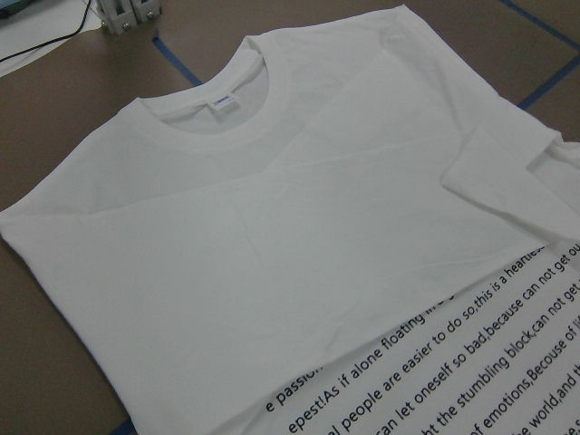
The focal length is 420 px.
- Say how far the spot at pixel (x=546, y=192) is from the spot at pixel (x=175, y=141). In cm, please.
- about 37.1 cm
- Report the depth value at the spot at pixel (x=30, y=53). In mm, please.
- about 630 mm
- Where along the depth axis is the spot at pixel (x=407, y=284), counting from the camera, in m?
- about 0.364 m
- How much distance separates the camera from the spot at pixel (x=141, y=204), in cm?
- about 39.9 cm
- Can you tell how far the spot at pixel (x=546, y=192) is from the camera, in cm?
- about 40.9 cm
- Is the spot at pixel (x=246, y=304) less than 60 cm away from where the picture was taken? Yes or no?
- yes
